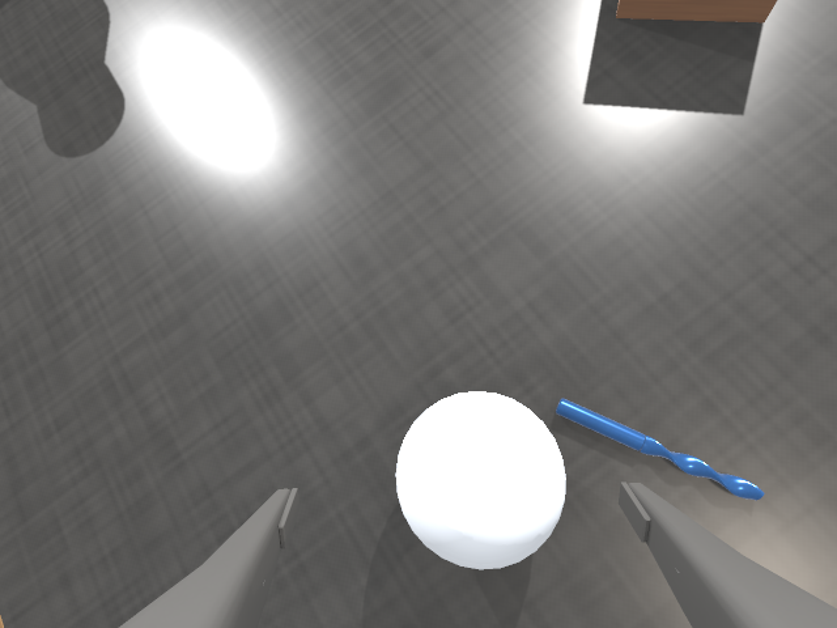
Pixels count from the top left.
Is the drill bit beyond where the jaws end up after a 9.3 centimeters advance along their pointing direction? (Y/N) N
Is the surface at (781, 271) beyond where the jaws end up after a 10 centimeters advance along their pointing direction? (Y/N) N
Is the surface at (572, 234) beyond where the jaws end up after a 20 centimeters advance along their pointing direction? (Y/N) N
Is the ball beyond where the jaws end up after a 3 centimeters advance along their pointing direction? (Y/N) N
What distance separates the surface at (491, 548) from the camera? roughly 14.1 centimeters
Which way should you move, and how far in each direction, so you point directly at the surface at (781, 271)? right 13.4 centimeters, then up 4.1 centimeters
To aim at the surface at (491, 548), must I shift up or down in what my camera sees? down
